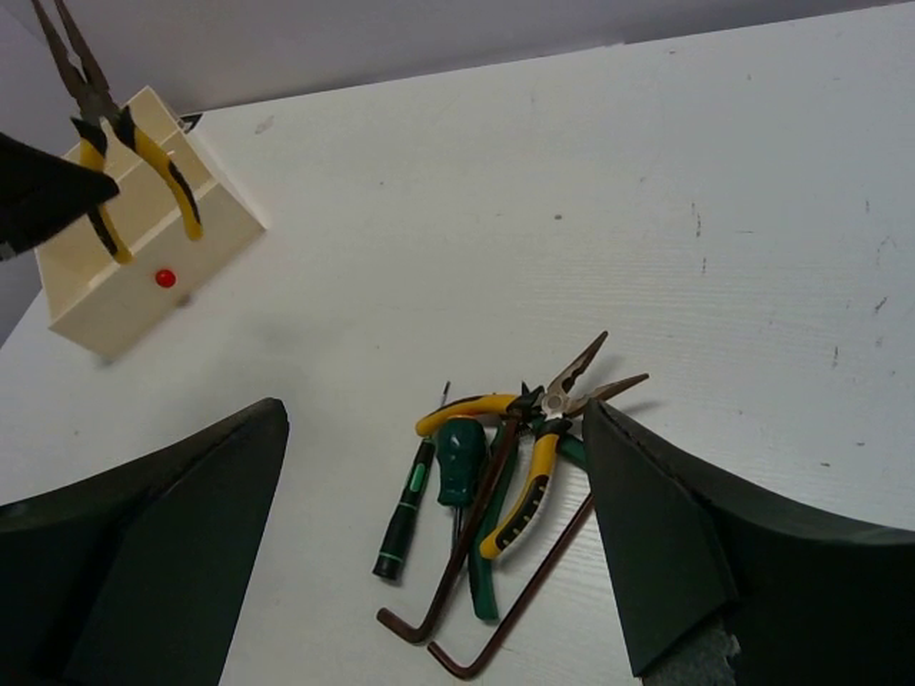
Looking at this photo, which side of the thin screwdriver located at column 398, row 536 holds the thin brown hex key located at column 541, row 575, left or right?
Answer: Right.
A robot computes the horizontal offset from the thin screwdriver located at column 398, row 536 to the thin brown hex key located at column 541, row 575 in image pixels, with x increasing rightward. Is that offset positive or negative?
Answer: Positive.
